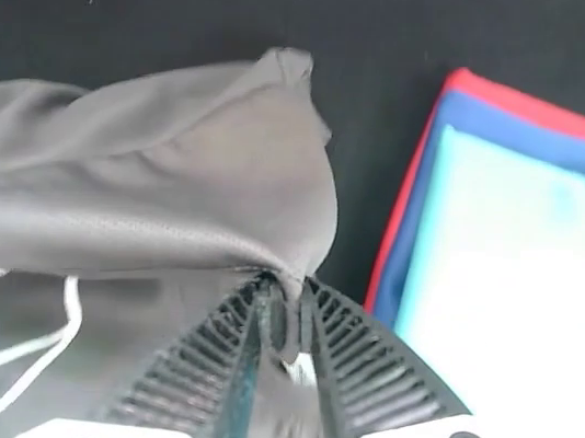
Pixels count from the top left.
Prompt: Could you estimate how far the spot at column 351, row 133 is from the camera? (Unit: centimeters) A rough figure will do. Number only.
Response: 23

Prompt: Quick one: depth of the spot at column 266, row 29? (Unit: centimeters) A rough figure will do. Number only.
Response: 24

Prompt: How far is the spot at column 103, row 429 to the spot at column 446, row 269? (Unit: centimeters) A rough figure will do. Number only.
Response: 14

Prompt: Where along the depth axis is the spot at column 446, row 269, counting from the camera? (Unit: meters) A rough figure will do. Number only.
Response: 0.18

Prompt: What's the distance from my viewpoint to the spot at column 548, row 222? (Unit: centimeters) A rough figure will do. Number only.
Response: 19

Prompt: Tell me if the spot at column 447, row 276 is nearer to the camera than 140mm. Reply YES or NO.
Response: NO

